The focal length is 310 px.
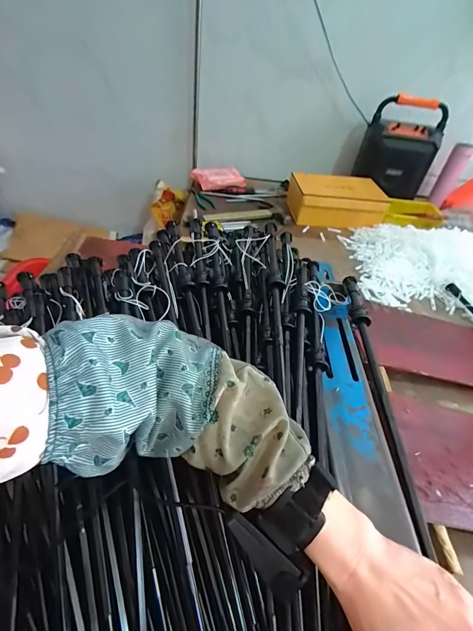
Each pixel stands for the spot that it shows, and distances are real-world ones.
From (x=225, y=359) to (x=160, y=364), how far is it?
0.056 m

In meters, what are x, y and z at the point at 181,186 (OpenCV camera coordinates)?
(-0.234, -0.547, 1.313)

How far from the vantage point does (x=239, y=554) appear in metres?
0.310

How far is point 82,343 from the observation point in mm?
199

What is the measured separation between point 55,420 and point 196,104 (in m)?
1.078

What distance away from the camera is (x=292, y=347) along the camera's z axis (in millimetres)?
440

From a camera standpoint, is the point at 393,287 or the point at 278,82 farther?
the point at 278,82

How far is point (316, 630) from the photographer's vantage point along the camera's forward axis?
0.277 m

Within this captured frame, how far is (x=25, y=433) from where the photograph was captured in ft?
0.556

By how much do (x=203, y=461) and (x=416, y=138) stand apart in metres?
1.179

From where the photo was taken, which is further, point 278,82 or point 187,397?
point 278,82

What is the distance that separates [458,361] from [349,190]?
2.028 feet

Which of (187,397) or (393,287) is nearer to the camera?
(187,397)

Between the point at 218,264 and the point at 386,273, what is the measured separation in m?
0.511

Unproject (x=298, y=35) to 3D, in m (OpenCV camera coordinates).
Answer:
(0.228, -1.024, 1.137)

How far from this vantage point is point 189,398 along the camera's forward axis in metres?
0.234

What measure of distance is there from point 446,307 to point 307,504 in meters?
0.708

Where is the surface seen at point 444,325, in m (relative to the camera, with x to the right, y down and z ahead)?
(0.441, 0.021, 0.657)

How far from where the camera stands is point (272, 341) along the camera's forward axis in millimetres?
438

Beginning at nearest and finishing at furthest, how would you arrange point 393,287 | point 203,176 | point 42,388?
point 42,388, point 393,287, point 203,176

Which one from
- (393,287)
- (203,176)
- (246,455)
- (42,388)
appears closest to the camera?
(42,388)

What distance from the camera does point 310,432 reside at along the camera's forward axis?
38.0cm

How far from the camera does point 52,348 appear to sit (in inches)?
7.90
